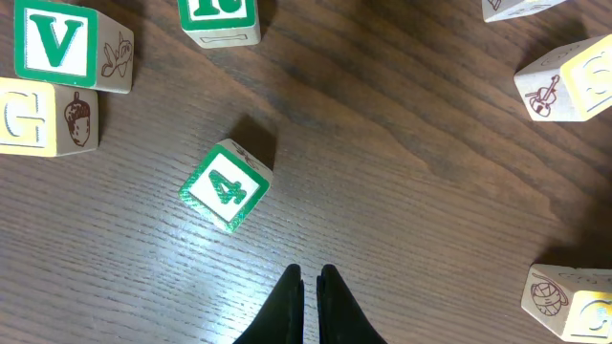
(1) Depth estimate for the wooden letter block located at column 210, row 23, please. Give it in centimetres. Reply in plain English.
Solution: About 12.3 cm.
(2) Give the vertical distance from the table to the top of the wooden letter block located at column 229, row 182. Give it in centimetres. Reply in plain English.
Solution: It reaches 3.0 cm.
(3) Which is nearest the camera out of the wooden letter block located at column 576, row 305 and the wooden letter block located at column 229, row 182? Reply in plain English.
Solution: That would be the wooden letter block located at column 229, row 182.
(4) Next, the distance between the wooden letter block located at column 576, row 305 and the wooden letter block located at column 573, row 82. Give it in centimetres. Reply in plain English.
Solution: Roughly 11.4 cm.
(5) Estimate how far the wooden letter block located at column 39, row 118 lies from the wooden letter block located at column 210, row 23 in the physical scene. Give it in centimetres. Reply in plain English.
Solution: approx 7.9 cm
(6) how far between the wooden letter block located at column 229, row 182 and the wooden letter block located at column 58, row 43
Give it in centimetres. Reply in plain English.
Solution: About 8.5 cm apart.
